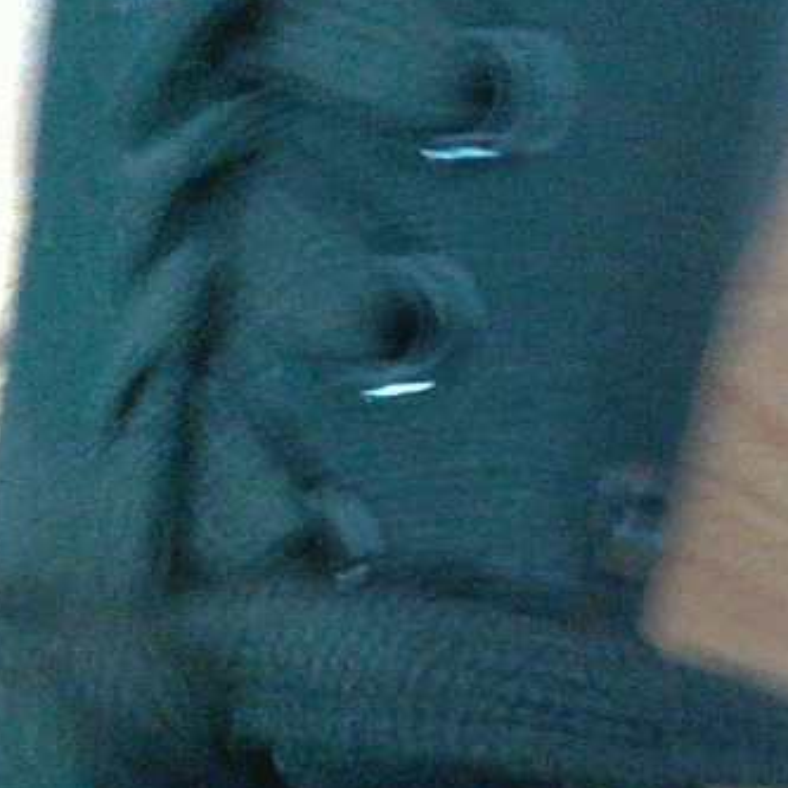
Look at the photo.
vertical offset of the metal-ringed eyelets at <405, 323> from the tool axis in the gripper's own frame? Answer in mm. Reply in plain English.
Move the gripper 34 mm up.
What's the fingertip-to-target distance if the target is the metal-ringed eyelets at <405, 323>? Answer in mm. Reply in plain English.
Around 46 mm, I'd say.
